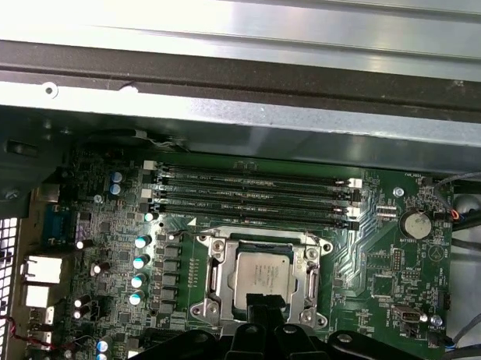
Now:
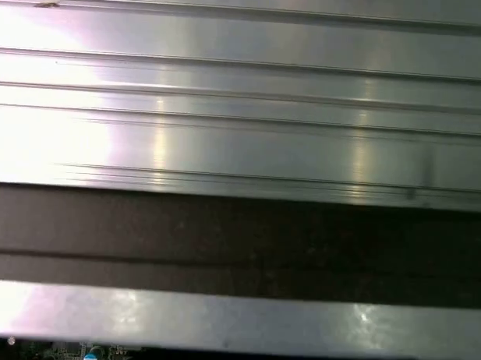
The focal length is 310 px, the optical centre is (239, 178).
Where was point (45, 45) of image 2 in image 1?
[99, 21]
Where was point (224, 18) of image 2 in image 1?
[246, 1]
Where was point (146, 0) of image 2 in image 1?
out of view
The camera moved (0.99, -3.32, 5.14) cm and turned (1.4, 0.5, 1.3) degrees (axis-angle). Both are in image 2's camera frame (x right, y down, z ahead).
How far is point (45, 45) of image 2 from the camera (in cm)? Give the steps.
Same point in image 1: (99, 21)
Lens distortion: small
With the camera's turn undone = (99, 21) rotated by (-1.4, -0.5, -1.3) degrees = (94, 33)
Parallax in x = 94 - 45 = 49 px
Pixels from centre = 94 - 239 = -145 px
Depth = (focal length · move right - pixels from centre · move ahead) / parallax = (310 · 0.99 - (-145) · 5.14) / 49 = (306.9 - (-745.3)) / 49 = 1052.2 / 49 = 21.5 cm
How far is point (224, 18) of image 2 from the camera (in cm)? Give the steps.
Same point in image 1: (246, 1)
Lens distortion: small
With the camera's turn undone = (246, 1) rotated by (-1.4, -0.5, -1.3) degrees = (239, 11)
Parallax in x = 239 - 224 = 15 px
Pixels from centre = 239 - 239 = 0 px
Depth = (focal length · move right - pixels from centre · move ahead) / parallax = (310 · 0.99 - 0 · 5.14) / 15 = (306.9 - 0) / 15 = 306.9 / 15 = 20.5 cm
